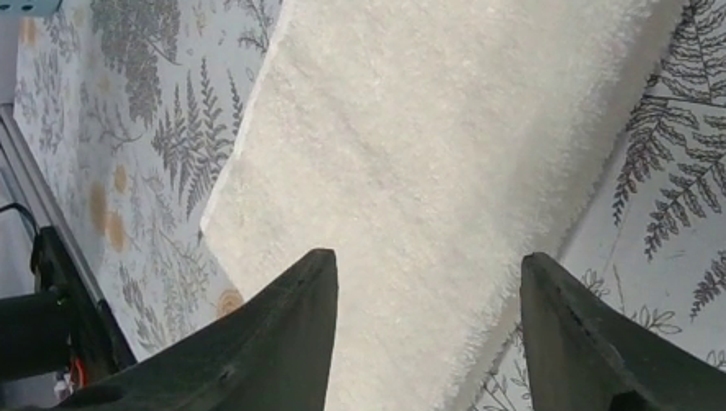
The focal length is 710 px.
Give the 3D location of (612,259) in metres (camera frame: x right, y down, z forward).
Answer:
(0.068, 0.015, 0.188)

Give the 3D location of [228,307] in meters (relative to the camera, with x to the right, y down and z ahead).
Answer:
(-0.068, 0.052, 0.379)

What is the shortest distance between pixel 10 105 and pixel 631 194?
0.741 m

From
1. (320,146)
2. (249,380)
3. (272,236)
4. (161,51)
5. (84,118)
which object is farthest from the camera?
(84,118)

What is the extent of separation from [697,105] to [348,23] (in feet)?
0.456

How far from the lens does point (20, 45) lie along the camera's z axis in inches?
27.34

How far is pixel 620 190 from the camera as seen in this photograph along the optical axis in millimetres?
184

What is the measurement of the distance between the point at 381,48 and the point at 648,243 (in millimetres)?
118

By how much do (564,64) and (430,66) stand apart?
0.051 metres

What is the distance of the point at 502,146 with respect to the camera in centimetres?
21.1

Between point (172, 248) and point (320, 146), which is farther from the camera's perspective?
point (172, 248)

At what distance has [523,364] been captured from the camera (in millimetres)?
217

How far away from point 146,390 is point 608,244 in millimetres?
143

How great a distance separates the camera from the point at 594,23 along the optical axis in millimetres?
186

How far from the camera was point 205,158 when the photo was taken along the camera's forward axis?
0.387 m

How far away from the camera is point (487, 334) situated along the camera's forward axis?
225 millimetres

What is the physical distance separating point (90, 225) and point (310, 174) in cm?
32.4

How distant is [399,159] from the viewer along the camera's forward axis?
0.247 metres

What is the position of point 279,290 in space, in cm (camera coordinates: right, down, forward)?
(-1.3, 1.4, 11.6)

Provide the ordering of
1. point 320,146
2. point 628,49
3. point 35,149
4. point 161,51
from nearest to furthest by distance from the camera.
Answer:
1. point 628,49
2. point 320,146
3. point 161,51
4. point 35,149

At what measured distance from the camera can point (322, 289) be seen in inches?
4.97

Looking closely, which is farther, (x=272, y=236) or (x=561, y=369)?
(x=272, y=236)
